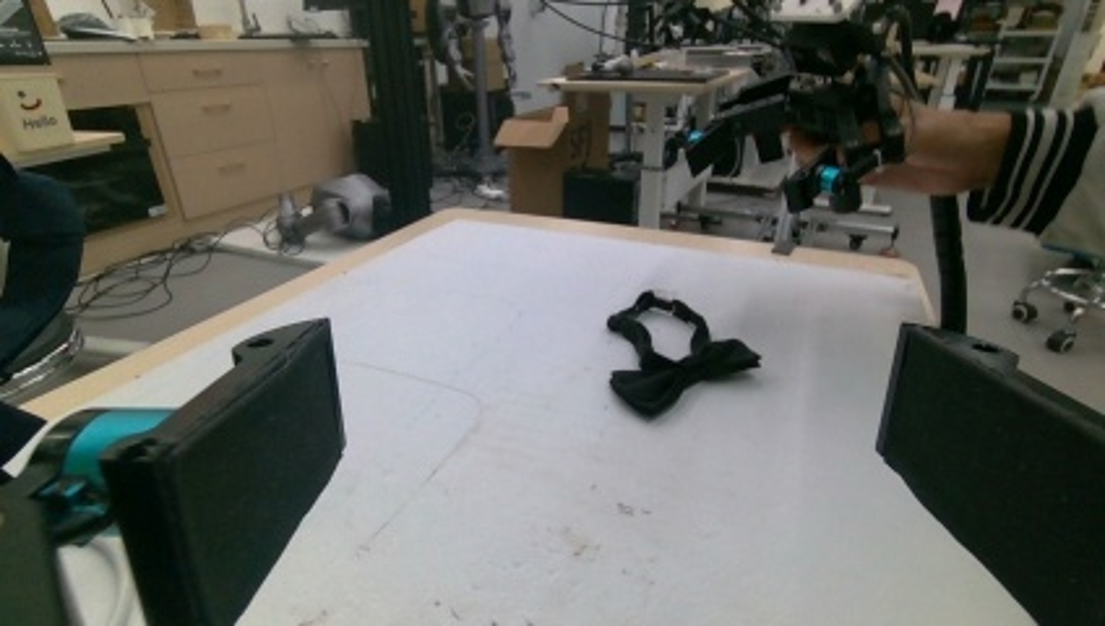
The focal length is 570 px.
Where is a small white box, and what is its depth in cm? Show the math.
Location: (35, 129)
Edges: (36, 74), (36, 149)
Size in the image = 149 - 74 = 75 px
Physical size ~ 15.7 cm
Distance from the camera = focal length * physical size / size in the image = 570 * 15.7 / 75 = 119.3 cm
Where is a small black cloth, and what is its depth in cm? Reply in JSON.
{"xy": [650, 387], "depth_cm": 34.9}
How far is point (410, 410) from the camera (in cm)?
34.8
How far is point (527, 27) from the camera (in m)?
4.243
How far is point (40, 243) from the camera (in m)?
0.169
